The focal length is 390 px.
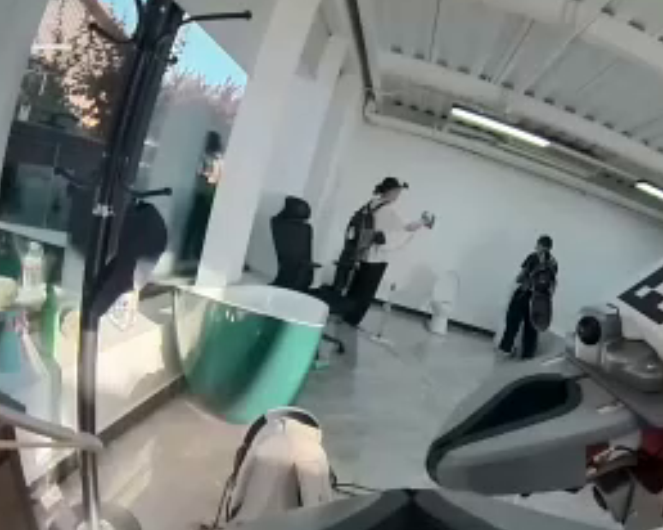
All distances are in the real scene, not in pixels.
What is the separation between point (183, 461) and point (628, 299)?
169.1cm

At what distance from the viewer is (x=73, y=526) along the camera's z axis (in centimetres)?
98.1

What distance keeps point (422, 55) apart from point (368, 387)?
3101 mm

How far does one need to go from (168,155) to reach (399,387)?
2.090 metres

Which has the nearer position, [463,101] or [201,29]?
[201,29]

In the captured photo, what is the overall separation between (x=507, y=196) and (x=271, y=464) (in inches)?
159.59

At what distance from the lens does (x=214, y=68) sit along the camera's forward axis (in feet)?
6.733

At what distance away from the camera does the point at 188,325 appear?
165.4cm

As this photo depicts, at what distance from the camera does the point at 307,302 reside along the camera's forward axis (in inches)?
97.49

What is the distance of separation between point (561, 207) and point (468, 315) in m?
1.696

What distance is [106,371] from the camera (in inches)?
55.07

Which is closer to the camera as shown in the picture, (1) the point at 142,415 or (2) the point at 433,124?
(1) the point at 142,415

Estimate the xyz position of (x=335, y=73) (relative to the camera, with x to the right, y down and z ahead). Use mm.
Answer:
(-6, -1607, 3158)

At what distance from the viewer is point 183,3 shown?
145.6cm

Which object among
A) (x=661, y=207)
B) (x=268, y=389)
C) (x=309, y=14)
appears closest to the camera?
(x=268, y=389)

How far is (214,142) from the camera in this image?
240.1 centimetres

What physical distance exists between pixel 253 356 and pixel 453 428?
145.5 centimetres

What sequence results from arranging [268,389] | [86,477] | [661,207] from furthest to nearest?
[661,207] → [268,389] → [86,477]

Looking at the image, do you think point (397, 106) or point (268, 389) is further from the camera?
point (397, 106)

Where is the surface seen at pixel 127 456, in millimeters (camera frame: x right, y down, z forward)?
(-839, 733, 1401)

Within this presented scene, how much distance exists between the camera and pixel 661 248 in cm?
361.9

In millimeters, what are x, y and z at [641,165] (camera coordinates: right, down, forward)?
(3333, -1195, 3411)

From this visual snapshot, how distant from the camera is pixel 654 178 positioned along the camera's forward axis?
3407mm
